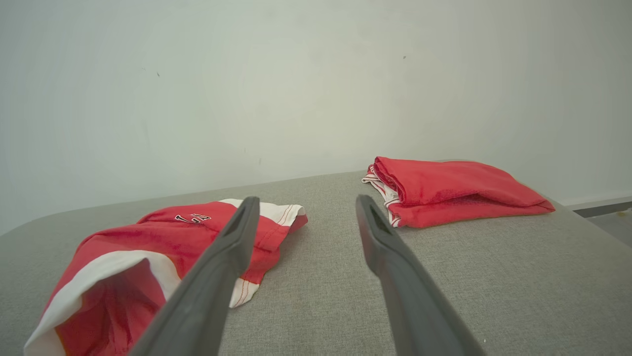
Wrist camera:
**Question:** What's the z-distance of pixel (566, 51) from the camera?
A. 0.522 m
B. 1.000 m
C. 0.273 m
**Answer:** A

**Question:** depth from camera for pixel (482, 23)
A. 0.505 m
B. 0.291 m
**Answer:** A

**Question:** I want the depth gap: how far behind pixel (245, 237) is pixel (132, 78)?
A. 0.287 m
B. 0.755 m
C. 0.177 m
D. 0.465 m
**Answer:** D

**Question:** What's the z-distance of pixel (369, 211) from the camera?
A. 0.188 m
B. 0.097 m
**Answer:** B

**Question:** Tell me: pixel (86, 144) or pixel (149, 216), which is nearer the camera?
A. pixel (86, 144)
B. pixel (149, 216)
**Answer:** B

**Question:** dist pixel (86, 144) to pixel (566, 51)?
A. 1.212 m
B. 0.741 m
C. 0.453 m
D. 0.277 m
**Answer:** A

